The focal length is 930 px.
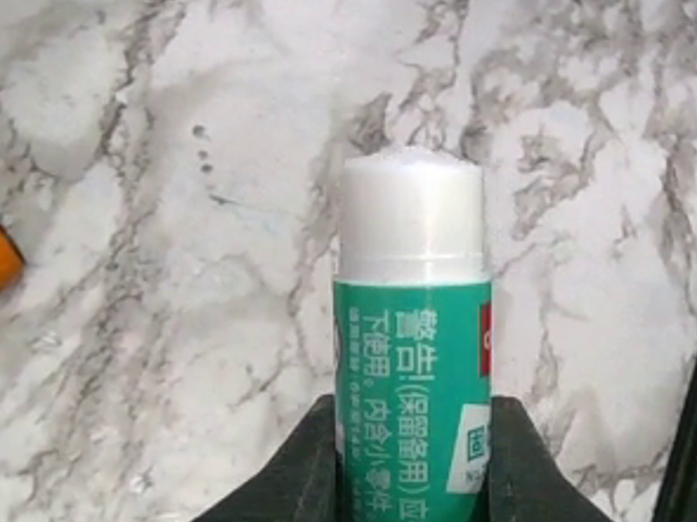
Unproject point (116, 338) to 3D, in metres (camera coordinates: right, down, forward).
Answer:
(-0.094, 0.033, 0.396)

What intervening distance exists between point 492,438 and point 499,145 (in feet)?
1.27

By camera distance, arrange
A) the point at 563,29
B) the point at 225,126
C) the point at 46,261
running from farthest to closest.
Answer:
the point at 563,29, the point at 225,126, the point at 46,261

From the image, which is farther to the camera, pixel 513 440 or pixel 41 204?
pixel 41 204

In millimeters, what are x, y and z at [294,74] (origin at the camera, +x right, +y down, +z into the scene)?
(-26, -93, 476)

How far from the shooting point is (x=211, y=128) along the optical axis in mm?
450

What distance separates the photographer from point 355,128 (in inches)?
18.59

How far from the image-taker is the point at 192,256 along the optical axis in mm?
420

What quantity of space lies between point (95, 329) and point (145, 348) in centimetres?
2.1

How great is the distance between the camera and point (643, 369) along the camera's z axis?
0.46 meters

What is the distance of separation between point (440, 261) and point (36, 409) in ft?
1.00

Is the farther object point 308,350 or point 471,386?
point 308,350

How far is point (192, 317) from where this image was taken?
1.340ft

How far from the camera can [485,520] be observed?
109 millimetres

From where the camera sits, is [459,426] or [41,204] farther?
[41,204]

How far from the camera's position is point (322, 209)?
1.469 feet

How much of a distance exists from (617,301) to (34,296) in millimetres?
279

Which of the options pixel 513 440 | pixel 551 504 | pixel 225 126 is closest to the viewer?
pixel 551 504

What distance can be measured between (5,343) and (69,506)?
7.0 cm

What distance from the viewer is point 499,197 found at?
0.48m

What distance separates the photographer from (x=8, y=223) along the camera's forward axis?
0.41 m

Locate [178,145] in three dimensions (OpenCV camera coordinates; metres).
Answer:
(-0.077, -0.053, 0.442)
